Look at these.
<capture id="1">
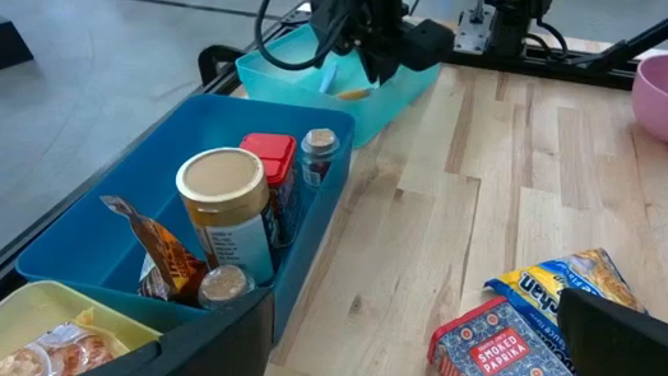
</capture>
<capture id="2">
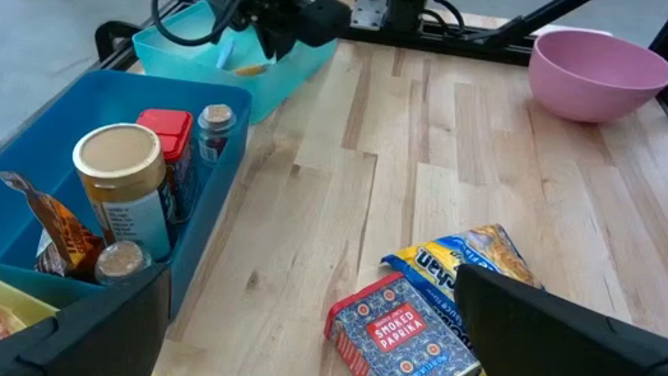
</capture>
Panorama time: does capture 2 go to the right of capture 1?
Yes
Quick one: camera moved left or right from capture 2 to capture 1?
Left
